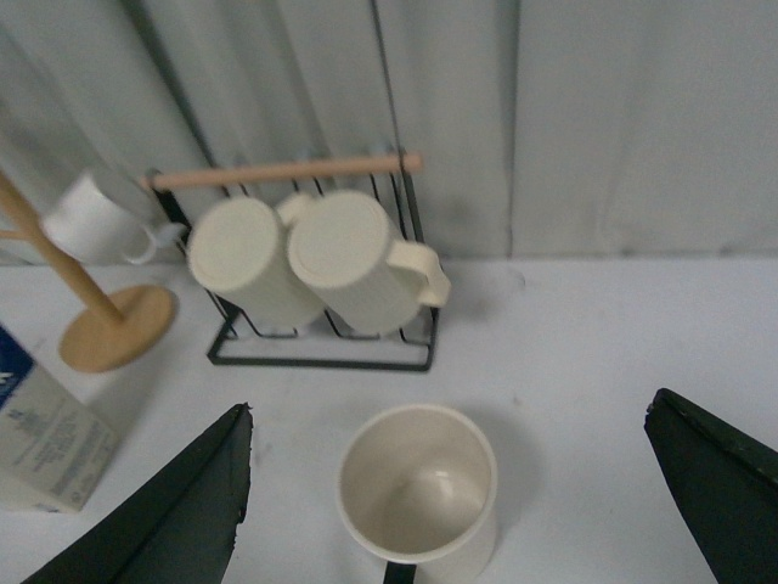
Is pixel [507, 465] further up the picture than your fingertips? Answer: No
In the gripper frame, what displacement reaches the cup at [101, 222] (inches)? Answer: 10.7 inches to the left; 3.5 inches down; 13.3 inches forward
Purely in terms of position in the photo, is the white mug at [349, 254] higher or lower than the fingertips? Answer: Higher
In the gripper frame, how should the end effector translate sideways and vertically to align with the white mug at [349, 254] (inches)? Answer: 1.4 inches to the left; 2.7 inches down
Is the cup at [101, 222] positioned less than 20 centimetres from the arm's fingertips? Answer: No
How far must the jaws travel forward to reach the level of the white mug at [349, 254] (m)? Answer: Around 0.221 metres
